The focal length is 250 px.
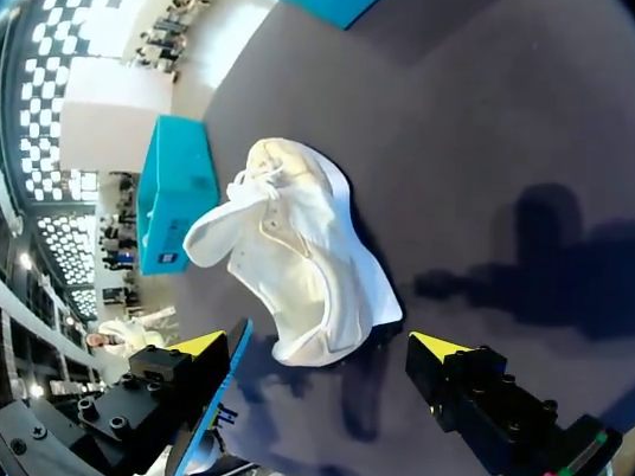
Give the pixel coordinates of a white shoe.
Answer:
[289, 250]

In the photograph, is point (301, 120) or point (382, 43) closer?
point (382, 43)

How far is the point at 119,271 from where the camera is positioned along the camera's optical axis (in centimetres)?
541.5

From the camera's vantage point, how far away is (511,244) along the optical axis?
0.537 ft

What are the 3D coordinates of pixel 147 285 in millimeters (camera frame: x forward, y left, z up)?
(4643, 3865, -1057)

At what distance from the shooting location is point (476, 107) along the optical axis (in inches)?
6.94

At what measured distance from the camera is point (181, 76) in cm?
397.7

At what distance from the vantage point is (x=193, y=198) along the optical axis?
0.471m

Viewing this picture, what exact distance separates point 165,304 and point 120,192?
14.082 ft

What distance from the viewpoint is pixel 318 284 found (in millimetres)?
258

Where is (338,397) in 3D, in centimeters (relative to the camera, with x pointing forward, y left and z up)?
(28.9, -2.8, -21.6)

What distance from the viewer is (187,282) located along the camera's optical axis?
679mm

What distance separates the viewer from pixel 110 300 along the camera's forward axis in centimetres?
504.3

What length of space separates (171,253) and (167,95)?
5.541 meters

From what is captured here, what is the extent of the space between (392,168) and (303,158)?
9.8 centimetres

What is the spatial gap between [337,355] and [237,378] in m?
0.424

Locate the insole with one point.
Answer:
(211, 418)

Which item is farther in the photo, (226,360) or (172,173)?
(172,173)

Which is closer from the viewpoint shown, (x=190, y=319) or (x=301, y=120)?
(x=301, y=120)
